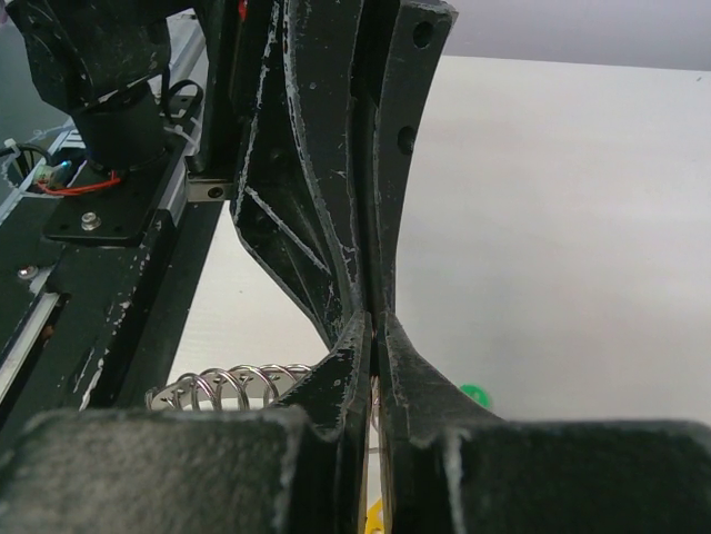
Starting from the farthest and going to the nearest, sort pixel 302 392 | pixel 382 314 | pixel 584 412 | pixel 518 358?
pixel 518 358 → pixel 584 412 → pixel 382 314 → pixel 302 392

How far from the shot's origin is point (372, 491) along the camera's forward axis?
7.5 cm

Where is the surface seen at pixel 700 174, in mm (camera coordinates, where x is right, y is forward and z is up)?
(331, 437, 89)

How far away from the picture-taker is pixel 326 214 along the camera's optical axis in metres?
0.151

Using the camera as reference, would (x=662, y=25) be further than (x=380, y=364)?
Yes

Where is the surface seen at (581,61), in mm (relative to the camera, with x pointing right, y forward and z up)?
(311, 638, 282)

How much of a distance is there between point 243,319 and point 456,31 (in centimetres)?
49.5

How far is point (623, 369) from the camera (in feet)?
0.988

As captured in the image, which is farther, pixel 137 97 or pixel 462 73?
pixel 462 73

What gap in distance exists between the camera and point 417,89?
0.516 feet

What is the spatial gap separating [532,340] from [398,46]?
233 millimetres

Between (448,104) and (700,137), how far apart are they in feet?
0.875

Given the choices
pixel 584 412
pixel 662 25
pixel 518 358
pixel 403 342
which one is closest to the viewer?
pixel 403 342

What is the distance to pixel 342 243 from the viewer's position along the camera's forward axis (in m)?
0.153

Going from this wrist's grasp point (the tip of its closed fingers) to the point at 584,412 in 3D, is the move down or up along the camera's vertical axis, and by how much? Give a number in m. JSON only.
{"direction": "down", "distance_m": 0.071}

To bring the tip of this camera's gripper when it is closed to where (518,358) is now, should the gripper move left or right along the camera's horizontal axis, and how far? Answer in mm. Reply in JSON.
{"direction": "right", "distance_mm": 100}

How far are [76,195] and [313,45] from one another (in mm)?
324

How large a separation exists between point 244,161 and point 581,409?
0.801 ft

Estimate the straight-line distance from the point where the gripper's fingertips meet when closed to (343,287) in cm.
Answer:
1.6

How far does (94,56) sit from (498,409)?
0.337m

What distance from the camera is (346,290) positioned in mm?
155

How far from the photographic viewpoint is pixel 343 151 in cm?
15.0

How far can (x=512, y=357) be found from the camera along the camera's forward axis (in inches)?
12.09

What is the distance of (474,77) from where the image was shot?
54.6 centimetres

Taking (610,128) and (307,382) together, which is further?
(610,128)

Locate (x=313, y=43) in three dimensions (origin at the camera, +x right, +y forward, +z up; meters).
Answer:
(-0.012, 0.134, 0.062)

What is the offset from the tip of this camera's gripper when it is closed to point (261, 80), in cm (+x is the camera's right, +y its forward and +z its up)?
(-3.5, 0.1, 7.5)
